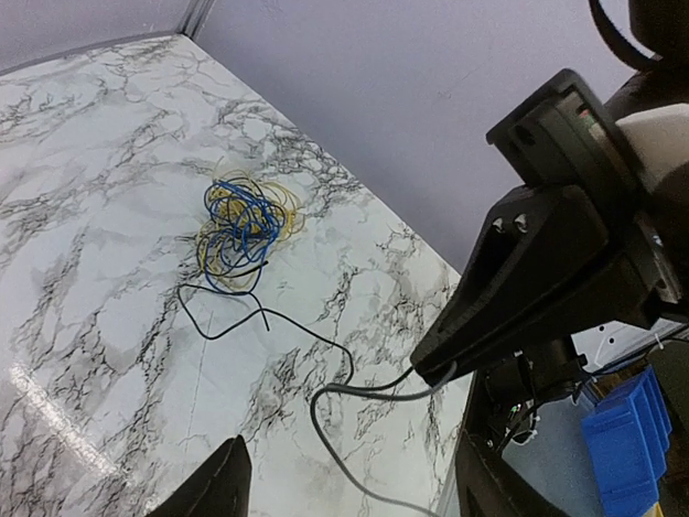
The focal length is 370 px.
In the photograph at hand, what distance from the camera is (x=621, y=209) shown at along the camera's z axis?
0.089 meters

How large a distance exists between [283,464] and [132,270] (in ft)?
0.674

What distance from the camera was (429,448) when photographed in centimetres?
35.2

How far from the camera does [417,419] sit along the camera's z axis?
1.203ft

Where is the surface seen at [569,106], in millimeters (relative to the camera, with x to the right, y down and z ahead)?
(65, -45, 89)

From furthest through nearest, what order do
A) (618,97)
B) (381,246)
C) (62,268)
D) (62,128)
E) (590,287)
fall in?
(381,246)
(62,128)
(62,268)
(618,97)
(590,287)

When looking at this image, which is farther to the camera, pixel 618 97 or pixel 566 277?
pixel 618 97

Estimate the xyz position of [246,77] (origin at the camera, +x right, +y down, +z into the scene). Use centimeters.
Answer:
(-17.5, -32.1, 59.4)

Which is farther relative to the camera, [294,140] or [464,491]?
[294,140]

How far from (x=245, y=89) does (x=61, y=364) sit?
1.550 ft

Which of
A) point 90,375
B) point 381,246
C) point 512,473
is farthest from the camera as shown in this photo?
point 381,246

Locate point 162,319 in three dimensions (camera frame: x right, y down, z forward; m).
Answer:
(-0.150, 0.049, 0.280)

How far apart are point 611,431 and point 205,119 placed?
80.4cm

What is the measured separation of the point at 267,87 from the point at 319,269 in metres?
0.373

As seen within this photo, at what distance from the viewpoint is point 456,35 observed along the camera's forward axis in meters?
0.439

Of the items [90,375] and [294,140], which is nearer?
[90,375]

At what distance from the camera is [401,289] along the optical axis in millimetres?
473

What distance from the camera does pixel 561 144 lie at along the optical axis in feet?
0.293

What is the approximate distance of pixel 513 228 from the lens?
13.0 cm

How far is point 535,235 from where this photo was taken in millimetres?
97

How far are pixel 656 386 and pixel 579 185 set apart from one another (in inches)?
35.28

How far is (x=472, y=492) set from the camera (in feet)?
0.247

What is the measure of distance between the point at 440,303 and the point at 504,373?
131 millimetres
